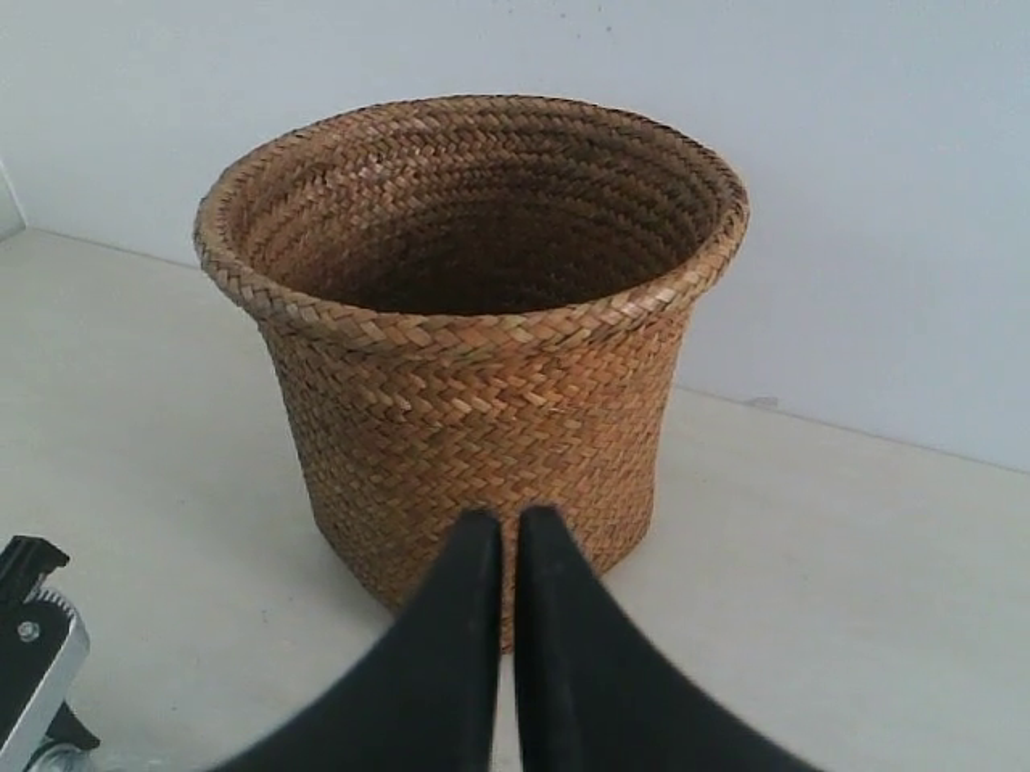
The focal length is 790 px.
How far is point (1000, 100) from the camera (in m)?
0.427
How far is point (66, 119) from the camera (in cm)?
80.3
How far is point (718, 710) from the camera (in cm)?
6.9
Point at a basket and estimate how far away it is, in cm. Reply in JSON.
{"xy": [470, 274], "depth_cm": 57.4}
